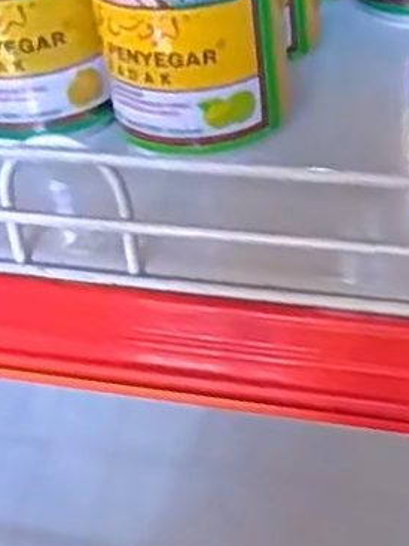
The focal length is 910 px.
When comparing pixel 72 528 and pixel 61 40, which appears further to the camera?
pixel 72 528

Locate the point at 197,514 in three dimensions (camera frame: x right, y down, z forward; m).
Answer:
(-0.004, 0.140, 0.524)

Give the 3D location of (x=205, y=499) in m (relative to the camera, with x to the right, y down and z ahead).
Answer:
(0.001, 0.133, 0.531)

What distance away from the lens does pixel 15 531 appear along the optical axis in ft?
1.783

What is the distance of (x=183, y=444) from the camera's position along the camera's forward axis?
56.7cm

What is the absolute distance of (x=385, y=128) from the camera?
445 mm

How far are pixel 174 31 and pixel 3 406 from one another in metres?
0.367

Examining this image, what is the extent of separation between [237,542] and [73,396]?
0.169m

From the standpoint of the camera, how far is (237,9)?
0.305m

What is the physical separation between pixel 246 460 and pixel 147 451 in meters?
0.066

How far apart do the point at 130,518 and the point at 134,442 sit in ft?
0.192

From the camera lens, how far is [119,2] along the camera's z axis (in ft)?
1.007

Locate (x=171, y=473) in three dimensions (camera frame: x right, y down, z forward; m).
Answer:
(-0.020, 0.123, 0.553)

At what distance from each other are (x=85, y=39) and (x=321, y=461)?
282 millimetres

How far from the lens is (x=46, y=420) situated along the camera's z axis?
0.601 metres

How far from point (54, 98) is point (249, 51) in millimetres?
77

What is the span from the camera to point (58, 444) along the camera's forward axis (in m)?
0.584

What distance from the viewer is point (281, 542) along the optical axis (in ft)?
1.594

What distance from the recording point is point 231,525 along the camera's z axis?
20.08 inches
